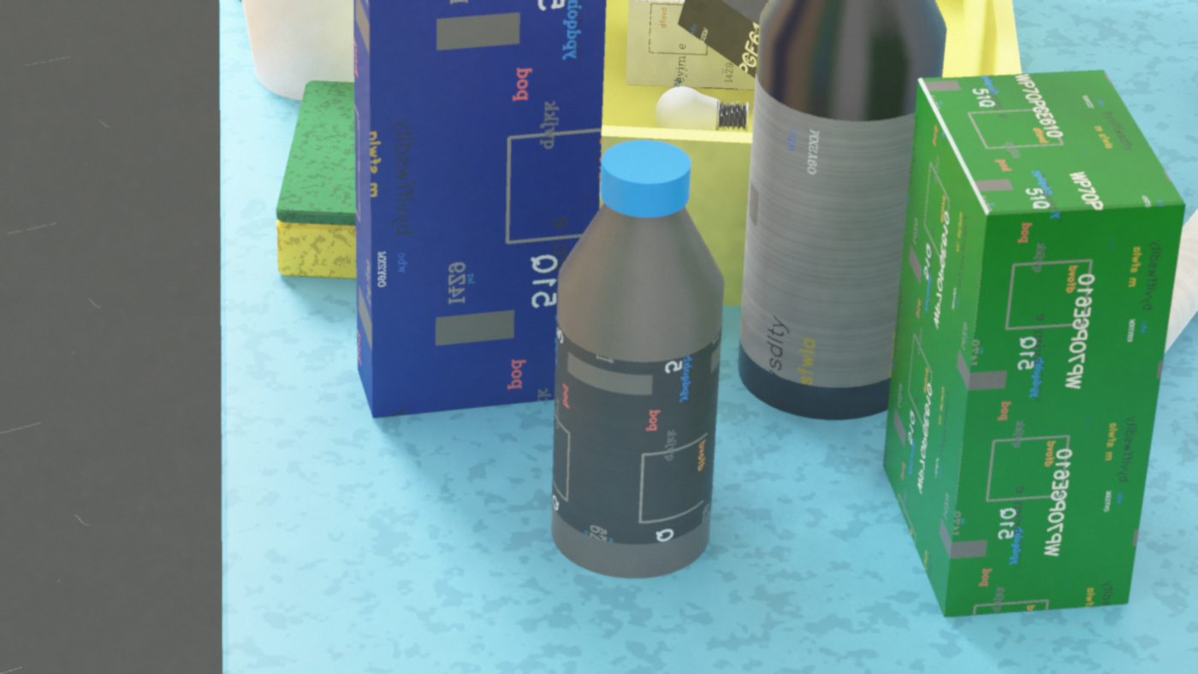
What is the distance between the camera and the bottle located at x=637, y=374?
1.12 metres
Which object, the bulb located at x=698, y=112 or the box located at x=1028, y=339, has more distance to the camera?
the bulb
How far away does point x=1133, y=360 sit from the point where this was shot?
1.10 metres
Need to know how much deeper point x=612, y=96 is than point x=1106, y=518.
0.33 metres
